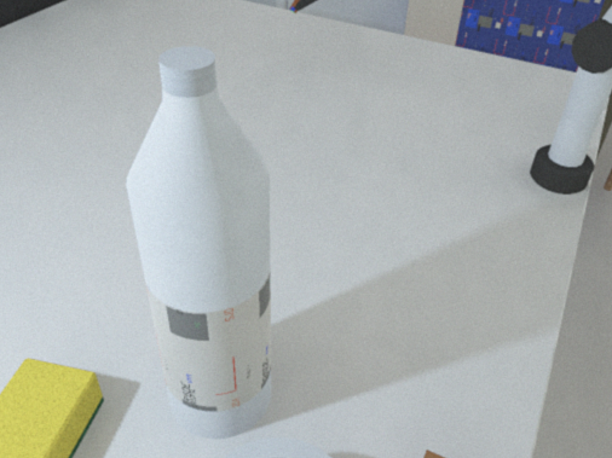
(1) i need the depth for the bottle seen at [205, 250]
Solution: about 35.5 centimeters
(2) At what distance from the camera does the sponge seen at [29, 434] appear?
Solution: about 44.5 centimeters
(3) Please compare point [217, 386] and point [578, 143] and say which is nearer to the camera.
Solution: point [217, 386]
